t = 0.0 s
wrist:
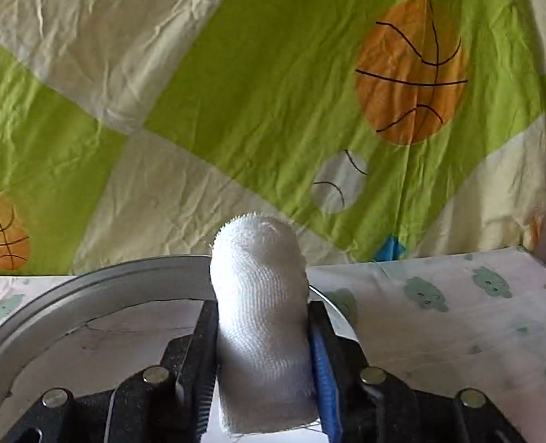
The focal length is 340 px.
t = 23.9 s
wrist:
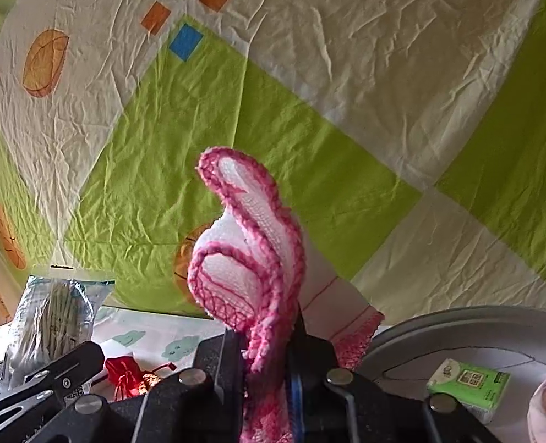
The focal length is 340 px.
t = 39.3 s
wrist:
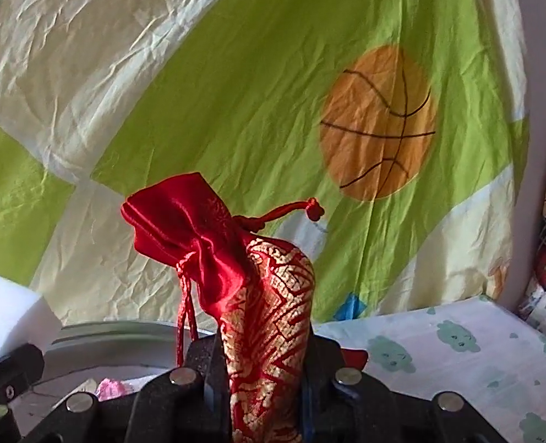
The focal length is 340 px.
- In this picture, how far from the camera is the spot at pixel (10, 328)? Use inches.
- Estimated at 4.6 inches.
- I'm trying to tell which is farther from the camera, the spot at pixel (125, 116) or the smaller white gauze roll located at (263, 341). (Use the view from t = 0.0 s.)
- I think the spot at pixel (125, 116).
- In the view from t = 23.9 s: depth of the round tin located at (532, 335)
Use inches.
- Roughly 10.0 inches.
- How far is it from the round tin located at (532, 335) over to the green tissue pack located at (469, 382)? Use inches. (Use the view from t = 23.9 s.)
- About 4.0 inches apart.
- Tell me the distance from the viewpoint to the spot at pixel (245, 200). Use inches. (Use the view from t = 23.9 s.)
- Depth: 3.7 inches.
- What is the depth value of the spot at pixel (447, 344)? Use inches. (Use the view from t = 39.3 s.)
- Its depth is about 12.6 inches.
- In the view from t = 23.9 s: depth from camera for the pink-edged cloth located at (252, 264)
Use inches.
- It's 3.6 inches away.
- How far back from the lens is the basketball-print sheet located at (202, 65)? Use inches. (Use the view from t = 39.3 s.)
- That's 10.8 inches.
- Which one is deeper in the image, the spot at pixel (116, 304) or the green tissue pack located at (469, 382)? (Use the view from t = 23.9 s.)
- The farther one is the spot at pixel (116, 304).
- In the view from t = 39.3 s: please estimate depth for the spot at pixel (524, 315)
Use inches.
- Depth: 17.5 inches.
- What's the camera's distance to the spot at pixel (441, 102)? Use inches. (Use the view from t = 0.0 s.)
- Its depth is about 12.9 inches.
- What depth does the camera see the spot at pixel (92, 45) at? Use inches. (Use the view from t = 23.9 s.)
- About 15.9 inches.
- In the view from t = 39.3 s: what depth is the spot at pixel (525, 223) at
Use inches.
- 16.7 inches or so.
